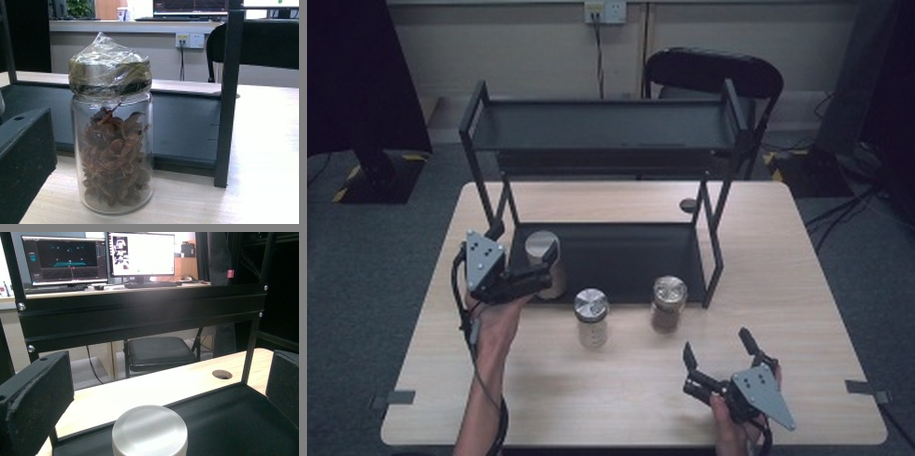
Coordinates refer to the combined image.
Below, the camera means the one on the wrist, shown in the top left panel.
Looking at the picture, what's the actual width of the plastic-wrapped lid at pixel (109, 72)?
5.9 centimeters
From this vantage point, how far off is the plastic-wrapped lid at pixel (109, 72)?
18.4 centimeters
